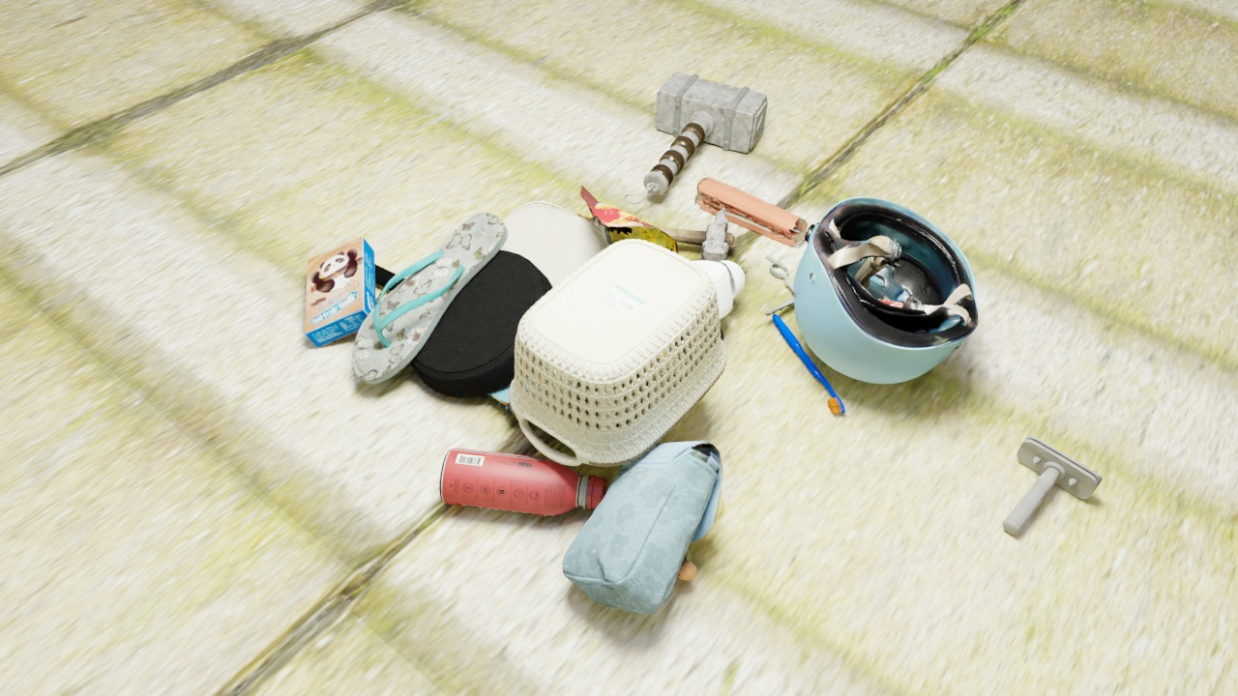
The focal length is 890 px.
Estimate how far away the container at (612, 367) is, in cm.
95.4
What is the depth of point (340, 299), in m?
1.17
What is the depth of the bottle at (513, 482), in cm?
96.8
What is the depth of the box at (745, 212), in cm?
133.4
